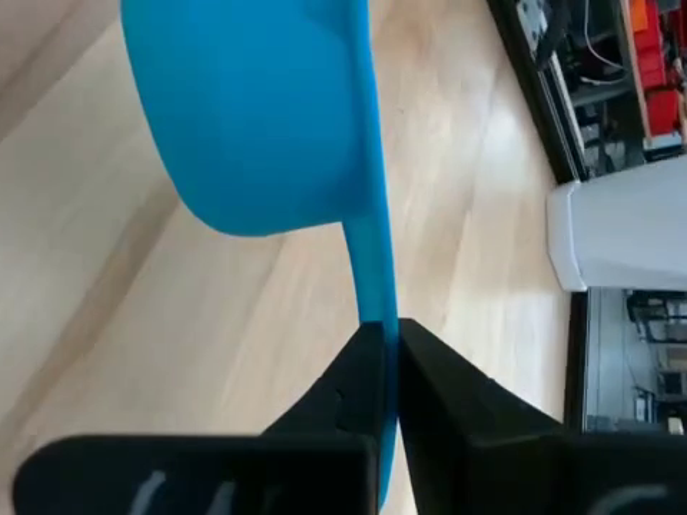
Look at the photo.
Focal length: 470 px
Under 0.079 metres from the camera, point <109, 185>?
No.
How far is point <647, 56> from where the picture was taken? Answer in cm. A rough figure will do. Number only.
274
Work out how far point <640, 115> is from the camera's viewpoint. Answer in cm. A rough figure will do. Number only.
306
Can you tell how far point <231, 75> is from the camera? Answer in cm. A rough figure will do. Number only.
7
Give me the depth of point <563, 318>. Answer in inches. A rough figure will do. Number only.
21
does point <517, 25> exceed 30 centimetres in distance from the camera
Yes.
